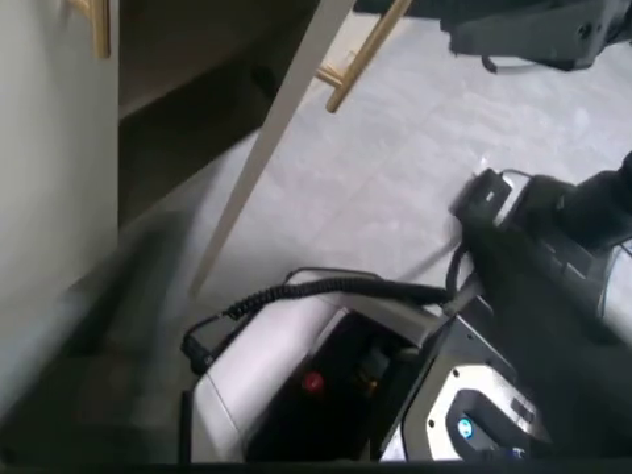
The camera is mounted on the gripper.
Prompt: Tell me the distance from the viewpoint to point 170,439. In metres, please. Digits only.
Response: 0.677

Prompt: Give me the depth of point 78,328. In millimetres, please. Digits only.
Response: 665

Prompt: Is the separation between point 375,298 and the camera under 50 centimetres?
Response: no

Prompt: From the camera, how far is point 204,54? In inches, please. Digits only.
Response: 20.3

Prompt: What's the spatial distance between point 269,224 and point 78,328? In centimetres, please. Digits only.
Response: 40.0

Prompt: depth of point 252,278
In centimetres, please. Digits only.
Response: 83.7

